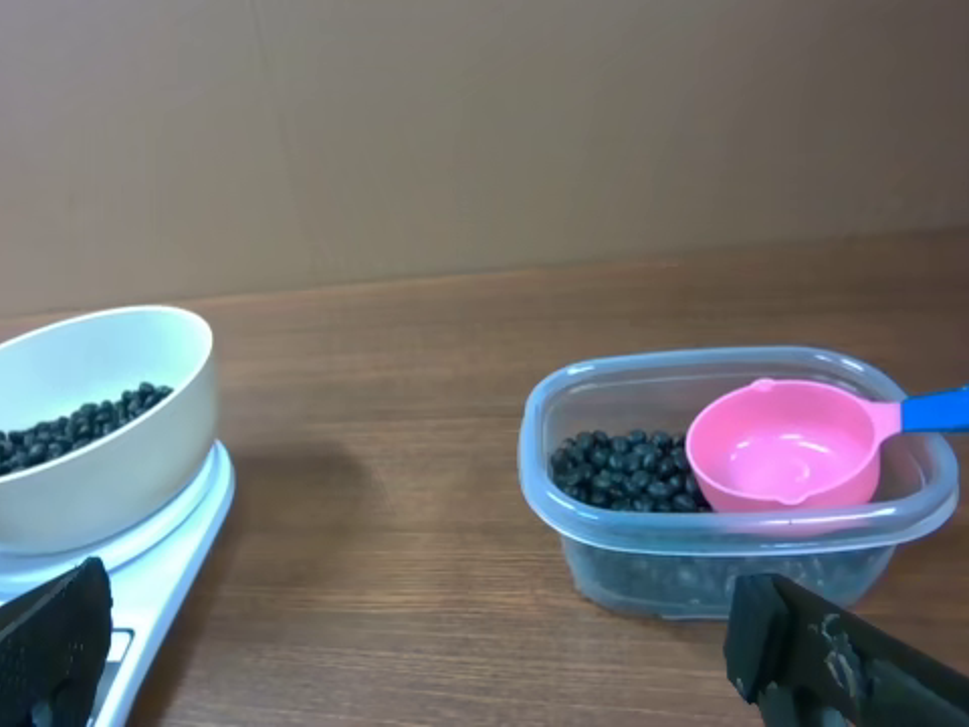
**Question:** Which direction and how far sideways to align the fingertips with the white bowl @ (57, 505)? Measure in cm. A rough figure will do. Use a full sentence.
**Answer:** The TCP must translate sideways to align with the white bowl @ (57, 505), by 16 centimetres to the left.

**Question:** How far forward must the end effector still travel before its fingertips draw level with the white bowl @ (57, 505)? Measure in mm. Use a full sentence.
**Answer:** The white bowl @ (57, 505) lies ahead of the gripper tips, along the gripper axis, by 159 millimetres.

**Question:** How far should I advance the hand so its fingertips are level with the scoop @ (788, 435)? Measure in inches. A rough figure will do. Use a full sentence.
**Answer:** To be level with the scoop @ (788, 435), the gripper must still advance 7 inches.

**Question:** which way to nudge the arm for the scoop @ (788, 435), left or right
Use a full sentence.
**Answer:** To grasp the scoop @ (788, 435), the jaws have to slide right.

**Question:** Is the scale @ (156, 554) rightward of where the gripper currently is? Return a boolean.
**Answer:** False

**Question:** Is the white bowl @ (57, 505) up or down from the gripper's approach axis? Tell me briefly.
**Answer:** Move the gripper down.

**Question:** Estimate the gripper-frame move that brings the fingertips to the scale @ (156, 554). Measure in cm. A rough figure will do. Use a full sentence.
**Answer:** It's 14 centimetres to the left, 15 centimetres down and 19 centimetres forward in the gripper's frame.

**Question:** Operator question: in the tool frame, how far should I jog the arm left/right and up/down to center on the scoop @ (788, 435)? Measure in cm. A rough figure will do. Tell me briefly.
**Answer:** Shift 16 centimetres to the right and 8 centimetres down.

